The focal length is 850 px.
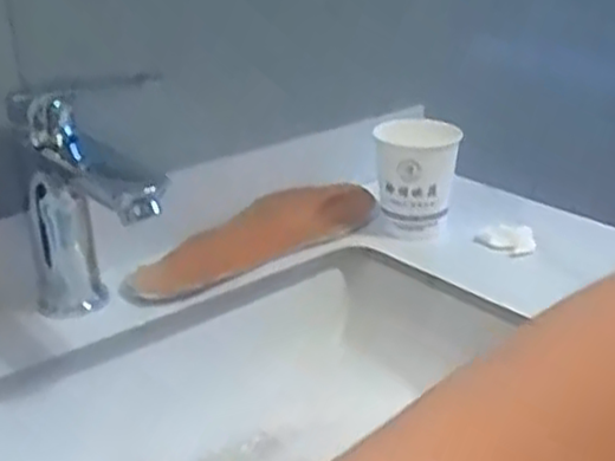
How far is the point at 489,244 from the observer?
0.687 m

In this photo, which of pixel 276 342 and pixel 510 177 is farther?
pixel 510 177

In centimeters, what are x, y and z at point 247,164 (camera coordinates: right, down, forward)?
(-5.7, -6.3, 81.2)

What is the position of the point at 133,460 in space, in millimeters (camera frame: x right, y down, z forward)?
(-115, 152, 569)

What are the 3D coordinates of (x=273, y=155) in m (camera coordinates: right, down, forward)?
(-0.032, -0.071, 0.802)

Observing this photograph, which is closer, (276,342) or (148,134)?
(276,342)

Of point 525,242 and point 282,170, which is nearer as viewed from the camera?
point 525,242

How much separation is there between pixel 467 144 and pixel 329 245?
0.661 feet

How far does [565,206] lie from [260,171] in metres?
0.288

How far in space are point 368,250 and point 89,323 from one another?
9.02 inches

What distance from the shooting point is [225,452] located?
1.967 ft

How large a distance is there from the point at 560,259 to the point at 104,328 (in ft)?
1.179

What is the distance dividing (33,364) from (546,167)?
1.499ft

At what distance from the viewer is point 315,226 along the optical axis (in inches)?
28.73

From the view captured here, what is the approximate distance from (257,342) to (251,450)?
0.089m

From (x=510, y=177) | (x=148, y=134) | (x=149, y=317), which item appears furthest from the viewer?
(x=148, y=134)

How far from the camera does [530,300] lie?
26.40 inches

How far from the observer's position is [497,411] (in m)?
0.244

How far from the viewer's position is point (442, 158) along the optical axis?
0.671m

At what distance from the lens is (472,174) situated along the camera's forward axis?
81.6 cm

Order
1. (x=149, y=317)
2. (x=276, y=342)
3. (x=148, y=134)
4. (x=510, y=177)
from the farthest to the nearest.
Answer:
(x=148, y=134)
(x=510, y=177)
(x=276, y=342)
(x=149, y=317)

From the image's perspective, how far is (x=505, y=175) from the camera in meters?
0.789

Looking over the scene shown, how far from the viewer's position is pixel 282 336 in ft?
2.179
